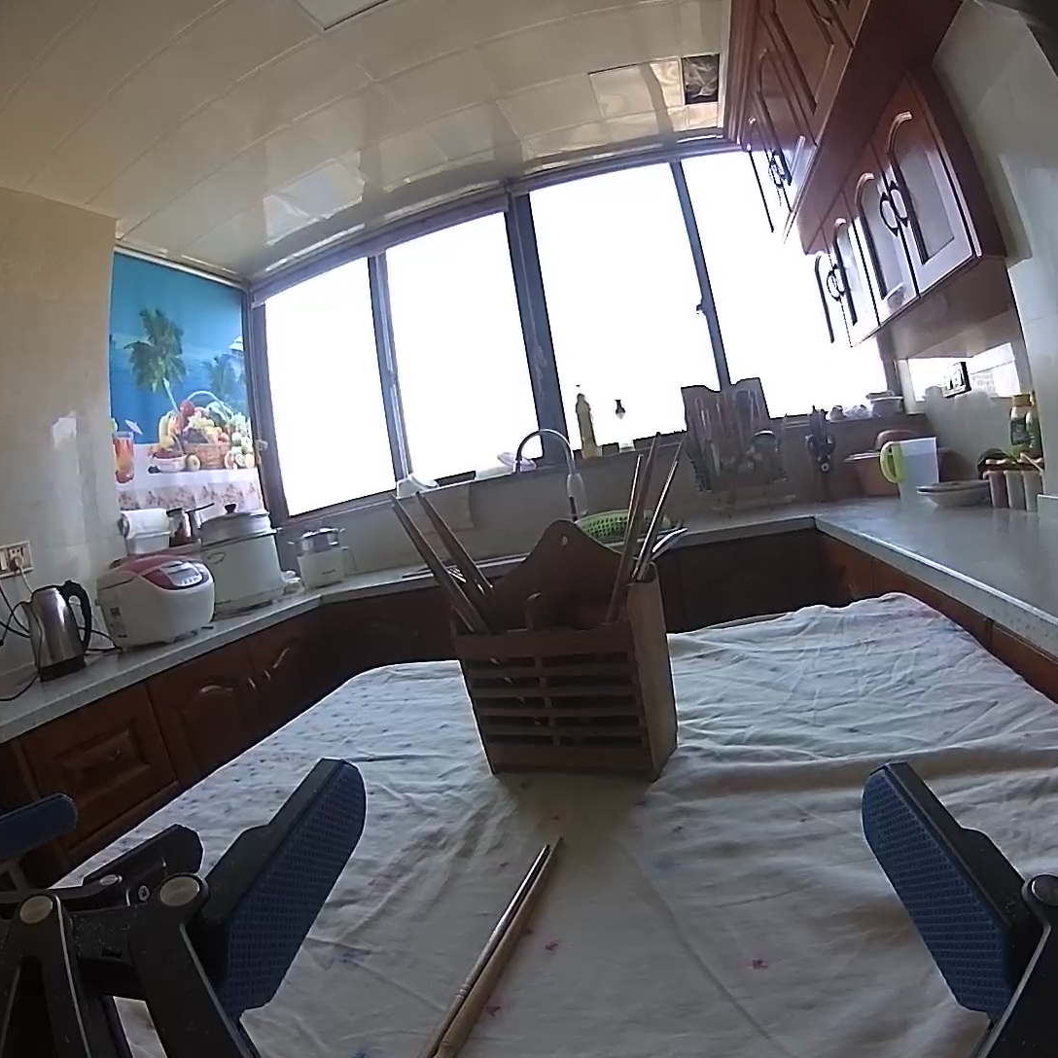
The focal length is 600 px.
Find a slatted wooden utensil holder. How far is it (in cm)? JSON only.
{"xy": [567, 701], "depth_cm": 41.7}
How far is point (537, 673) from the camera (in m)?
0.420
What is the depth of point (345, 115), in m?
1.303
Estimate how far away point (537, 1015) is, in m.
0.202
